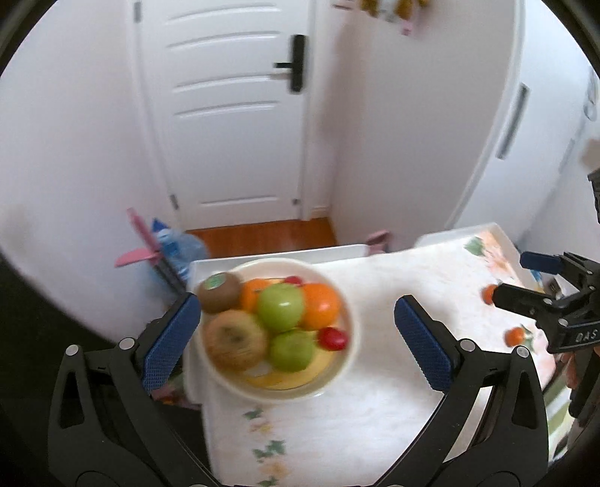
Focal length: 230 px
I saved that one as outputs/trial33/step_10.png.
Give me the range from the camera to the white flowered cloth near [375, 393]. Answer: 222 mm.
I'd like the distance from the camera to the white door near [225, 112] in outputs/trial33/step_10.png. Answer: 921 mm.
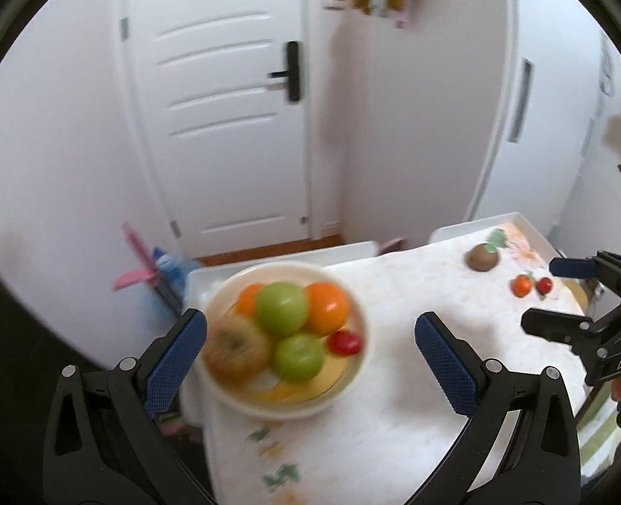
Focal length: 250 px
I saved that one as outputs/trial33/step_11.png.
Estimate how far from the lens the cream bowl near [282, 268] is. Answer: 326 mm.
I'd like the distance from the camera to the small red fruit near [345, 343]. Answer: 248 mm.
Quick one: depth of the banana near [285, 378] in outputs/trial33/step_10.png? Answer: 232 mm.
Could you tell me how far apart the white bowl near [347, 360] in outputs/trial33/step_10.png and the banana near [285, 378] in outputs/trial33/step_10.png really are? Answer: 77 mm.
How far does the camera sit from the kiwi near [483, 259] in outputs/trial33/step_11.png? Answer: 330 mm.
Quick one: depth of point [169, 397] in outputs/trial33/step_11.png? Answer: 68 mm.
